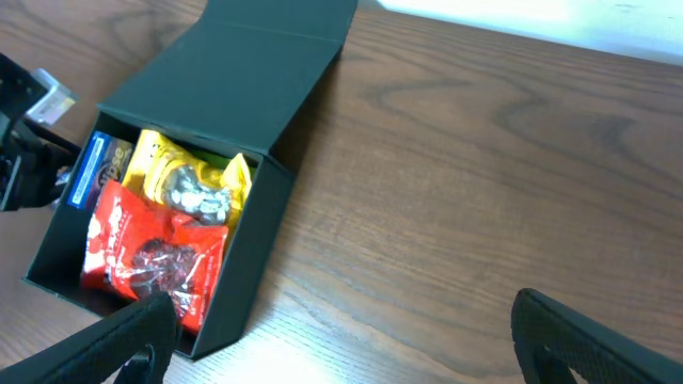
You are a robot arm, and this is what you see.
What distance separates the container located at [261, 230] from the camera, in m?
0.338 m.
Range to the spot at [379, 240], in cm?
34.8 cm.
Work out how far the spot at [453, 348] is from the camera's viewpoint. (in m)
0.315 m.
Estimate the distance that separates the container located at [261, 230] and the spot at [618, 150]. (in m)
0.345 m.
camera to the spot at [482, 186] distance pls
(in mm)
339 mm.
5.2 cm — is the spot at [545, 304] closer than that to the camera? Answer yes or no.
No.
